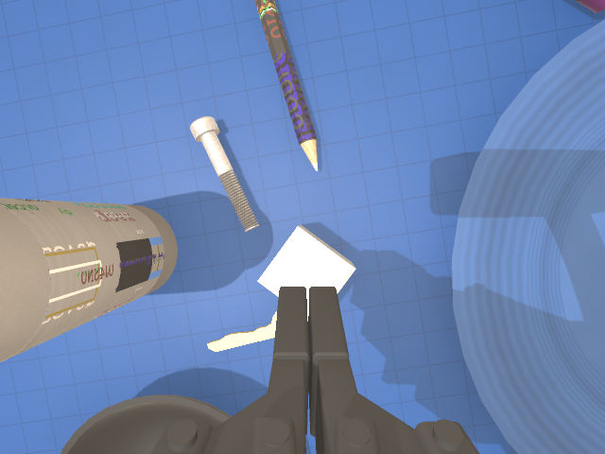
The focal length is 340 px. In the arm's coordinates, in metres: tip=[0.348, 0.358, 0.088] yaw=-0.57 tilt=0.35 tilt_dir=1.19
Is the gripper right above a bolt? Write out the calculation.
Bolt: at (224, 170)
Spot straight below the gripper: (310, 291)
Offset right in the picture: about -0.042 m
Offset up in the picture: about 0.053 m
Picture right, in the arm's axes = (cos(yaw), sin(yaw)) = (cos(-0.57), sin(-0.57)) = (0.842, -0.540)
Picture up, in the arm's axes = (-sin(yaw), cos(yaw)) = (0.540, 0.842)
Move = offset right * picture right + offset up * picture up = -0.042 * (0.842, -0.540) + 0.053 * (0.540, 0.842) = (-0.007, 0.067) m
New position = tip + move = (0.348, 0.358) + (-0.007, 0.067) = (0.341, 0.425) m
Distance to move = sqrt((-0.007)^2 + 0.067^2) = 0.067 m
Lined up (within 0.02 m)? 0.067 >= 0.02, so no
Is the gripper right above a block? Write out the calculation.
Block: at (306, 265)
Spot straight below the gripper: (310, 291)
Offset right in the picture: about -0.002 m
Offset up in the picture: about 0.011 m
Picture right, in the arm's axes = (cos(yaw), sin(yaw)) = (cos(-0.57), sin(-0.57)) = (0.842, -0.540)
Picture up, in the arm's axes = (-sin(yaw), cos(yaw)) = (0.540, 0.842)
Move = offset right * picture right + offset up * picture up = -0.002 * (0.842, -0.540) + 0.011 * (0.540, 0.842) = (0.004, 0.010) m
New position = tip + move = (0.348, 0.358) + (0.004, 0.010) = (0.352, 0.368) m
Distance to move = sqrt(0.004^2 + 0.010^2) = 0.011 m
Lined up (within 0.02 m)? 0.011 < 0.02, so yes
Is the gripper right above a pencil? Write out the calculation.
Pencil: at (288, 78)
Spot straight below the gripper: (310, 291)
Offset right in the picture: about -0.012 m
Offset up in the picture: about 0.096 m
Picture right, in the arm's axes = (cos(yaw), sin(yaw)) = (cos(-0.57), sin(-0.57)) = (0.842, -0.540)
Picture up, in the arm's axes = (-sin(yaw), cos(yaw)) = (0.540, 0.842)
Move = offset right * picture right + offset up * picture up = -0.012 * (0.842, -0.540) + 0.096 * (0.540, 0.842) = (0.042, 0.087) m
New position = tip + move = (0.348, 0.358) + (0.042, 0.087) = (0.390, 0.445) m
Distance to move = sqrt(0.042^2 + 0.087^2) = 0.097 m
Lined up (within 0.02 m)? 0.097 >= 0.02, so no
